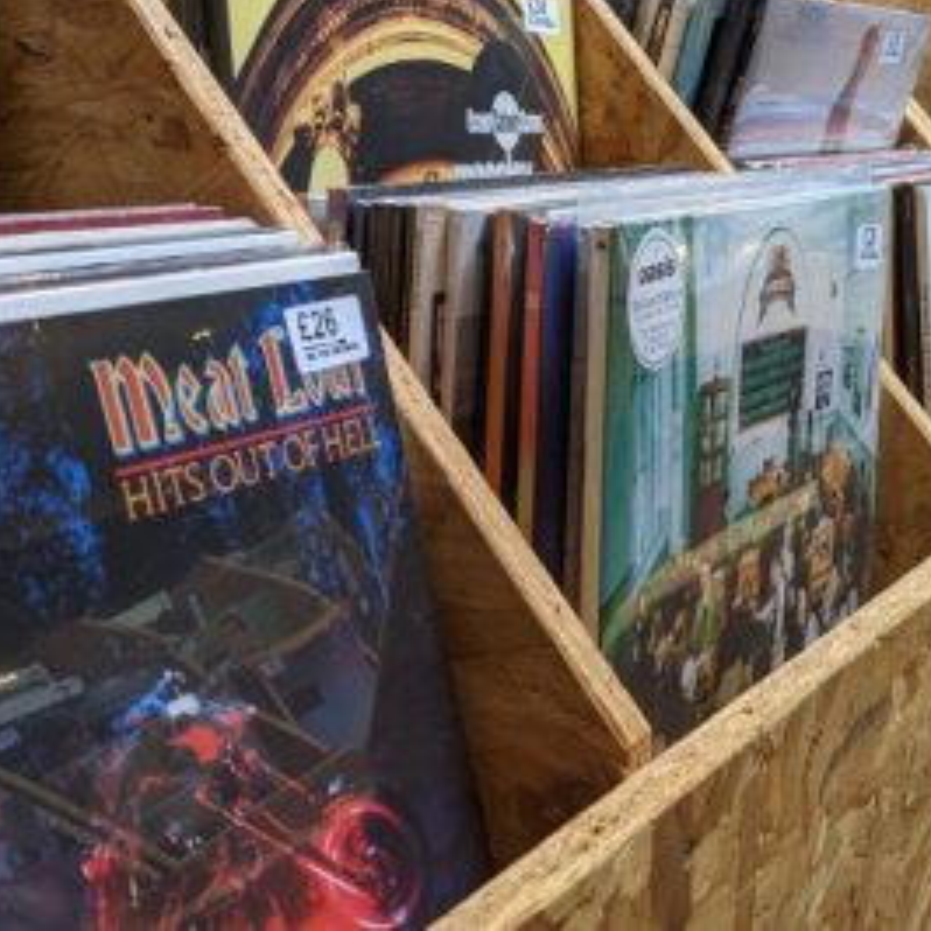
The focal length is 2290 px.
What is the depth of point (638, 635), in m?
1.252
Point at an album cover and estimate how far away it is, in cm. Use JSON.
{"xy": [764, 449], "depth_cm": 133.7}
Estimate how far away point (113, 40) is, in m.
1.225
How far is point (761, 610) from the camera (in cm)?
133.5
